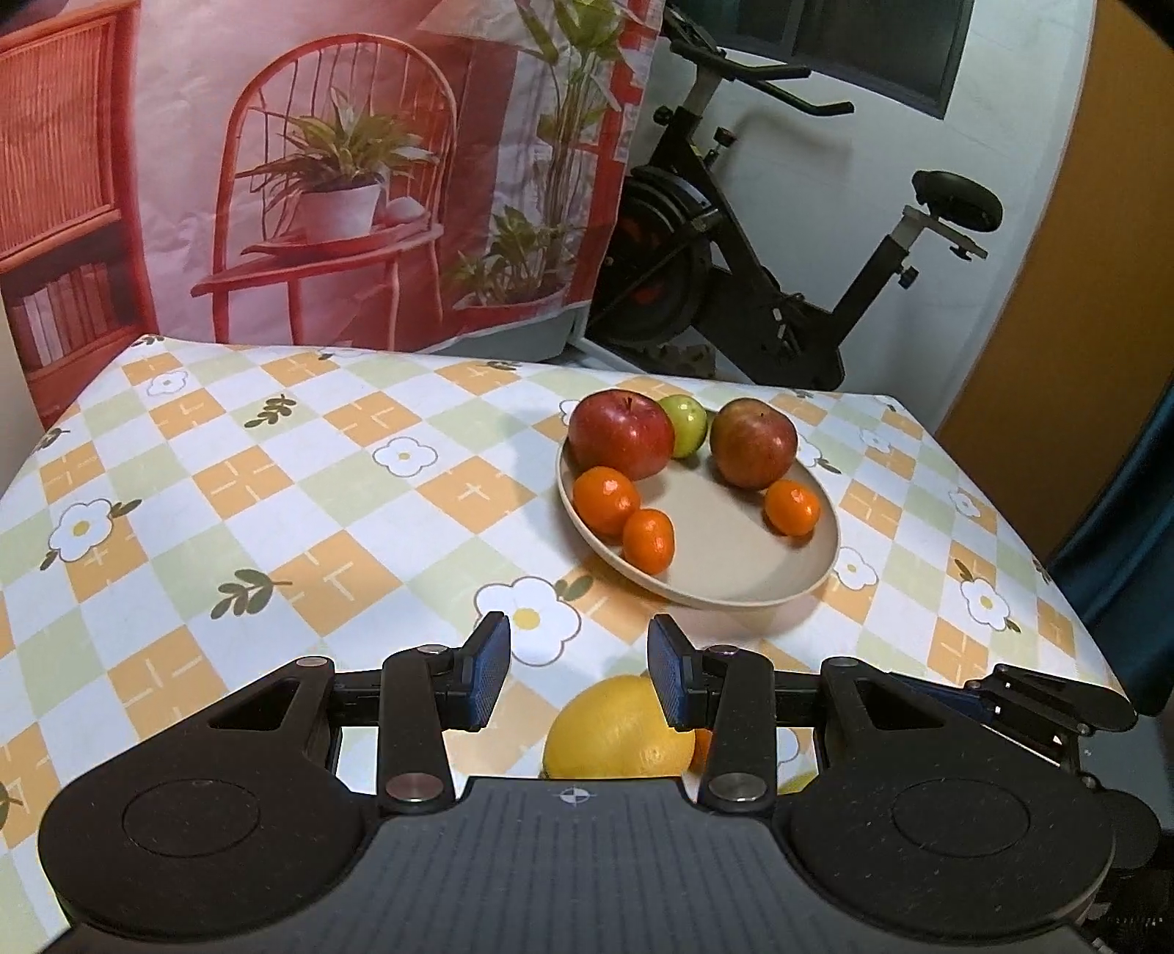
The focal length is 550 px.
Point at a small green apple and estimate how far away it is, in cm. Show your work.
Position in the image: (686, 424)
Endpoints: (679, 394), (695, 454)
Apparent size = √((695 - 679)² + (454 - 394)²) = 62 px
True size ≈ 4.4 cm
Depth = focal length · true size / apparent size = 550 · 4.4 / 62 = 39.0 cm
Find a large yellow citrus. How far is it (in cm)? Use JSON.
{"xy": [616, 738], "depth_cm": 18.8}
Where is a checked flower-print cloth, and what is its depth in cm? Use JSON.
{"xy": [293, 514], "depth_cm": 30.0}
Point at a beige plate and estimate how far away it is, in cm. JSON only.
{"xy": [742, 579], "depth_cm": 32.4}
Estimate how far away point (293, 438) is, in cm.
35.0
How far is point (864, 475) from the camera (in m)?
0.450
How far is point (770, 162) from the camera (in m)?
1.224
